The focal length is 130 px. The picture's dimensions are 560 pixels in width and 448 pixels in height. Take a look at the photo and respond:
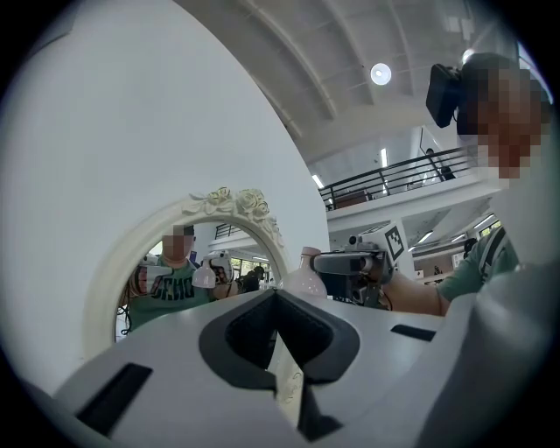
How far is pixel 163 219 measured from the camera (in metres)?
0.16

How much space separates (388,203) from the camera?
2405mm

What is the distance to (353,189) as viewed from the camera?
11.668 feet

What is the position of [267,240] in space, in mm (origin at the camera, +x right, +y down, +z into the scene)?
(-32, 42, 344)

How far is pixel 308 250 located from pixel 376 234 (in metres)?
0.13

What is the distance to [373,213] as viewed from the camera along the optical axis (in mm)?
2597

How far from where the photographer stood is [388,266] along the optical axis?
18.1 cm

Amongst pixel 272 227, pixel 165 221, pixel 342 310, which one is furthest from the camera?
pixel 272 227

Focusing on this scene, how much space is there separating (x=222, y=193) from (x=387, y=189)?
4042 mm

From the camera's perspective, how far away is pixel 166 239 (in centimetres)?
16.2

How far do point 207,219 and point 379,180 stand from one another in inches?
172.00

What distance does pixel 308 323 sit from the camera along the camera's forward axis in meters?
0.07

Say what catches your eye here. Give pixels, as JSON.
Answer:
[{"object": "bottle", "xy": [306, 279]}]

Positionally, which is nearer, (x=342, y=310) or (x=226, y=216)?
(x=342, y=310)

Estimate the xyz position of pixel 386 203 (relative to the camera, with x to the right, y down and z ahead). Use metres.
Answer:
(2.347, -0.456, 2.432)

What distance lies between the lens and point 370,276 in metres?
0.19

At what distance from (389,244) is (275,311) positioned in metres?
0.21

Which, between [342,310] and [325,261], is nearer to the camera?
[342,310]
